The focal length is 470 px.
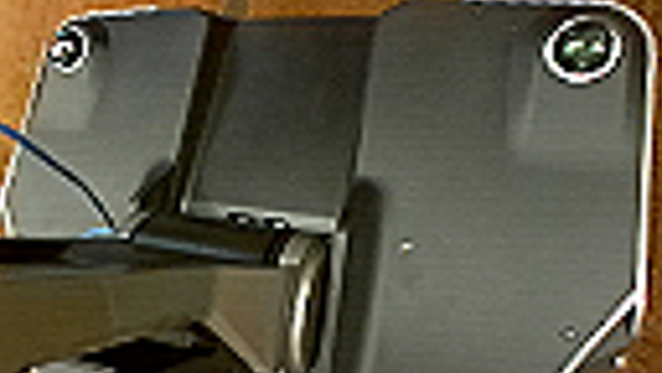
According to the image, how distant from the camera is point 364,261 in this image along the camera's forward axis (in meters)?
0.40

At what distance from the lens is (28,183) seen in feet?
1.73

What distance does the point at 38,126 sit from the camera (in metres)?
0.54

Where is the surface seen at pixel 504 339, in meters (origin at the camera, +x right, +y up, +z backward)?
(0.136, -0.121, -0.371)

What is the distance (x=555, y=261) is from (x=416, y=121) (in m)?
0.16

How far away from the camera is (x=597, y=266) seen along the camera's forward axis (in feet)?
1.23

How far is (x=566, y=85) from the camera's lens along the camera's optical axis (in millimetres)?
405

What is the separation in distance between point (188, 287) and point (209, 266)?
21 millimetres

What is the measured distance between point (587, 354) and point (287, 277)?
23.8 cm

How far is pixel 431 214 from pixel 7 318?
319 millimetres

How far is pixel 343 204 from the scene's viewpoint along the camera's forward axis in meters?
0.43

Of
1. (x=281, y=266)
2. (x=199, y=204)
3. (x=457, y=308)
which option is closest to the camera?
(x=281, y=266)

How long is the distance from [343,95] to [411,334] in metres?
0.23

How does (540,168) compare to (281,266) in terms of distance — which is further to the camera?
(540,168)

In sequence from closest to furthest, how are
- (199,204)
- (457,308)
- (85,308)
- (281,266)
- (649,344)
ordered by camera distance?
(85,308) < (281,266) < (457,308) < (199,204) < (649,344)

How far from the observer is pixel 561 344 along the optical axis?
1.196 feet

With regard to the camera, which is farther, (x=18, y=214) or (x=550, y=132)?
(x=18, y=214)

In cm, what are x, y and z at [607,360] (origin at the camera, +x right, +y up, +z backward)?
(21.8, -13.8, -37.6)

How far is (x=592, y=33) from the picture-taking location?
40.3 centimetres

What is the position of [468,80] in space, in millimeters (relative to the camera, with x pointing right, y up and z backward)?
(120, 93, -423)

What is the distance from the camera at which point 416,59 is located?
1.426ft

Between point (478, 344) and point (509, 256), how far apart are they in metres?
0.07
